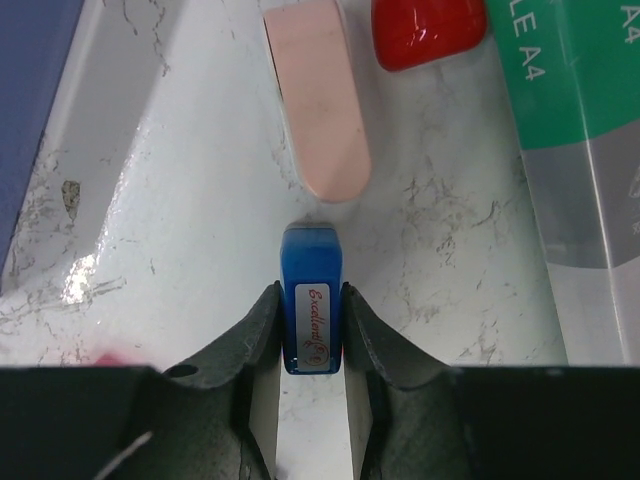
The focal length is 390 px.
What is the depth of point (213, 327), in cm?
17.0
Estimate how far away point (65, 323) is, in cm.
16.6
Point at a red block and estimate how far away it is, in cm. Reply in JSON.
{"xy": [429, 30], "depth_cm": 11.6}
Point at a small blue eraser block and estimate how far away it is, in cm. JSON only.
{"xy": [312, 315], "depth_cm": 11.6}
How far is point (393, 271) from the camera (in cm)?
16.8
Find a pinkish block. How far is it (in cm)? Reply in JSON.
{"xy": [320, 100], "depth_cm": 11.4}
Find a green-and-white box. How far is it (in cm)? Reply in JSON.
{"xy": [570, 120], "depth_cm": 11.2}
